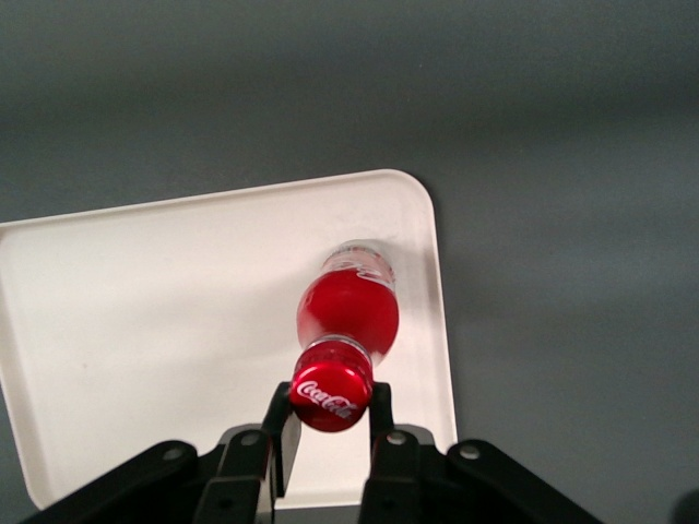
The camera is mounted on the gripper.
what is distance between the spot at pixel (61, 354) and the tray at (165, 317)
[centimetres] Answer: 10.1 centimeters.
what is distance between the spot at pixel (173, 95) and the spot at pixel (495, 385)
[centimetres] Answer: 33.4 centimeters.
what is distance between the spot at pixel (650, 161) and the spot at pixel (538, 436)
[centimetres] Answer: 22.5 centimeters.
